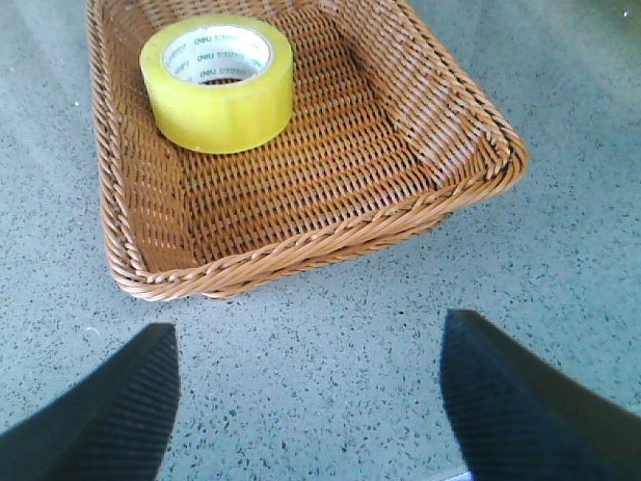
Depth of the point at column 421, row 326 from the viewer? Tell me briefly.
Maybe 31 cm.
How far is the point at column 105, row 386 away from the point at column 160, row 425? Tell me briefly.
They're about 2 cm apart.
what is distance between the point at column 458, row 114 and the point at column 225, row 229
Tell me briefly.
My estimate is 17 cm.
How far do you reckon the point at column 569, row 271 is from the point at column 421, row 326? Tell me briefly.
Somewhere around 10 cm.
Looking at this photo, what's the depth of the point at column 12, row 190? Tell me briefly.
Somewhere near 39 cm.
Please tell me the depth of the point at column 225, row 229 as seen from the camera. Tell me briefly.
About 34 cm.
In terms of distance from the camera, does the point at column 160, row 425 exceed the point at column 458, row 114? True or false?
false
